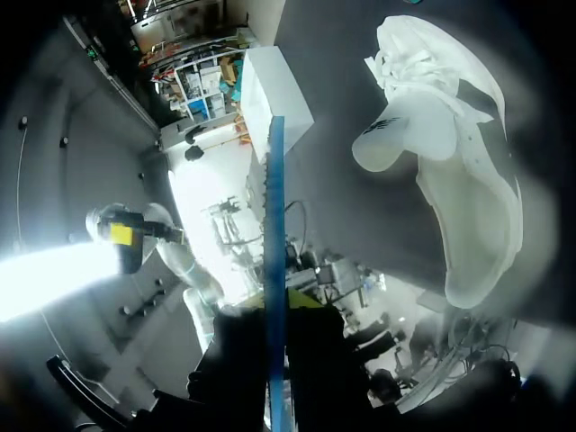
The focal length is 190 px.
Question: Tell me how far it is between the surface at x=361, y=324 and the surface at x=199, y=101.
Answer: Roughly 5.39 m.

Question: Camera-to-surface at x=199, y=101 range?
Answer: Looks like 3.42 m.

Question: Estimate the distance between the camera and the surface at x=159, y=191.
Answer: It's 4.07 m away.

Question: I want to know how far the surface at x=202, y=197 is from the camera.
Answer: The depth is 4.34 m.

Question: I want to know how far the surface at x=202, y=197 is from the surface at x=362, y=239.
Answer: It comes to 4.49 m.

